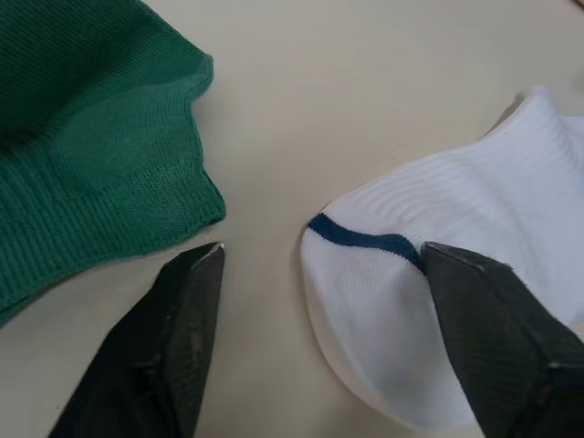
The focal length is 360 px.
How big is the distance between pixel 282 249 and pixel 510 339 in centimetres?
7.3

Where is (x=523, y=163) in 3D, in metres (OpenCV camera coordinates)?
(0.103, -0.024, 0.159)

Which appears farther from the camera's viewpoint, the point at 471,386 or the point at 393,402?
the point at 393,402

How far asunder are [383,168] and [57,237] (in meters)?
0.12

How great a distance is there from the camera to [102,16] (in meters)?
0.10

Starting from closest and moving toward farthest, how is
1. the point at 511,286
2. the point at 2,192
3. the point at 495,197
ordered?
the point at 511,286 → the point at 2,192 → the point at 495,197

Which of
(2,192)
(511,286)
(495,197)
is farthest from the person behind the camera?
(495,197)

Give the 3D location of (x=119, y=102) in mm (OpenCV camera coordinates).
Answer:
(-53, -35, 109)

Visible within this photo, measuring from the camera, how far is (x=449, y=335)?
0.277ft

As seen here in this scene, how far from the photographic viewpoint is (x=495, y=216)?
11.6 cm

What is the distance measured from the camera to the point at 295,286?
115 millimetres

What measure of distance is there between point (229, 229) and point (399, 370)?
6.8 centimetres

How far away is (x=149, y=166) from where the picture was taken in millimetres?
105

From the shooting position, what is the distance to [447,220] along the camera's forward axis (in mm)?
107

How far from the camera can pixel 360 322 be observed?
10.6cm

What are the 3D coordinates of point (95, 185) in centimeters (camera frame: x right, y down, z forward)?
(-5.6, -0.9, 10.1)

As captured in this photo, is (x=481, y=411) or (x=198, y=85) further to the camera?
(x=198, y=85)

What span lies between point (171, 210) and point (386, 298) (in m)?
0.07

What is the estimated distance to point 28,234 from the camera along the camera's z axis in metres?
0.09

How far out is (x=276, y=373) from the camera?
0.10 metres

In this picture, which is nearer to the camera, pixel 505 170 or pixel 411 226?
pixel 411 226

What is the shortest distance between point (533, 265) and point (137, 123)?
0.13 m

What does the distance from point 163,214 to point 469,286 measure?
8.1cm
